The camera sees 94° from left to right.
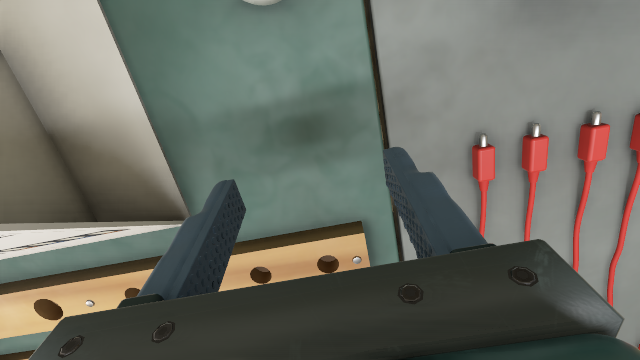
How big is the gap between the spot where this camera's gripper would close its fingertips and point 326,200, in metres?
0.103

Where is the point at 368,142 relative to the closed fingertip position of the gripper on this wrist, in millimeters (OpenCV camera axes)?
(43, -30, 81)

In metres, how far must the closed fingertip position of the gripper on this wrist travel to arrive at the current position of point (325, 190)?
0.098

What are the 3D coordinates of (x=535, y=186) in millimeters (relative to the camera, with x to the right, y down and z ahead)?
(171, 5, 236)

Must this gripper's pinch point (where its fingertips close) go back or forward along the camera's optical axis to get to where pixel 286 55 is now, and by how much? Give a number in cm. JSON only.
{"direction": "forward", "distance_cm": 5.8}

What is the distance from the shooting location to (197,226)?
0.116 m

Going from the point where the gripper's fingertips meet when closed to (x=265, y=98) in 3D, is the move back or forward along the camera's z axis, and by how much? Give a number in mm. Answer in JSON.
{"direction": "forward", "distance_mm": 70}

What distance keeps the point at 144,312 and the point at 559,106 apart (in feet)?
0.916

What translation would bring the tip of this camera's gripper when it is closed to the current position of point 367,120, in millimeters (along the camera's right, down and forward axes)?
(41, -46, 75)

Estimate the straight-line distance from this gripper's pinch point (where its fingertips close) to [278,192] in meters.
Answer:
0.104

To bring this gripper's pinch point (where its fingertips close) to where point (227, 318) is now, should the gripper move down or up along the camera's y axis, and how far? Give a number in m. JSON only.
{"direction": "down", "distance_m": 0.028}

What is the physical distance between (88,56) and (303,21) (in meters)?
0.155

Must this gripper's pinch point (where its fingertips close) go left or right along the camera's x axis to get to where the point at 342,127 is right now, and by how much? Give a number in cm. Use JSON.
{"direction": "right", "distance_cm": 2.2}

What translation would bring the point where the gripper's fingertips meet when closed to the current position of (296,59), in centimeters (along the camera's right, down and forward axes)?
(-1.2, -8.6, 5.9)

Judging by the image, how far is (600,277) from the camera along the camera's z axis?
279 mm

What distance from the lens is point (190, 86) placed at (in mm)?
220

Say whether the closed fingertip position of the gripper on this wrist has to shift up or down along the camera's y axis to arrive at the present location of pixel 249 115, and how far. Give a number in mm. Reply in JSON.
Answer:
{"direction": "up", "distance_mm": 50}

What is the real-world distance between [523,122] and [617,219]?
0.429 ft

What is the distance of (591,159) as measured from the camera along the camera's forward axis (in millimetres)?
222

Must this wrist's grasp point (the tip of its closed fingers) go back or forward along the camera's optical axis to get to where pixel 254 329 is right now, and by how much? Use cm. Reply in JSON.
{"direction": "back", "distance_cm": 9.6}
